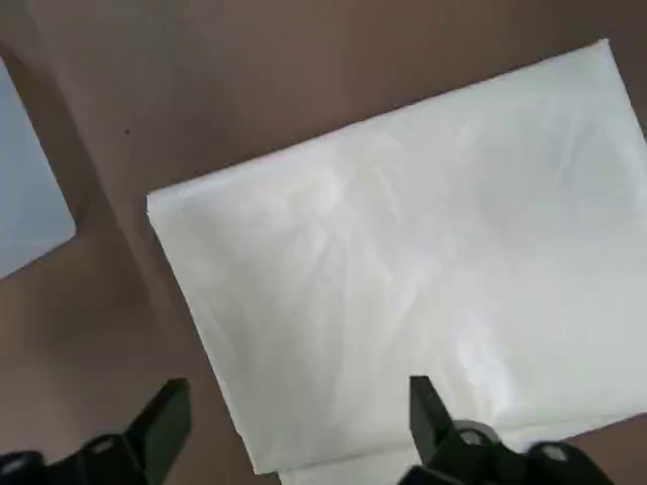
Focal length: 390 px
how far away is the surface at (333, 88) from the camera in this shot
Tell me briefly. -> I'd say 31 centimeters.
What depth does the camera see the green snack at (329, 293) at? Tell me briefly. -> There isn't a green snack in this view.
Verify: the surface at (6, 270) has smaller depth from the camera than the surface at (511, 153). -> no
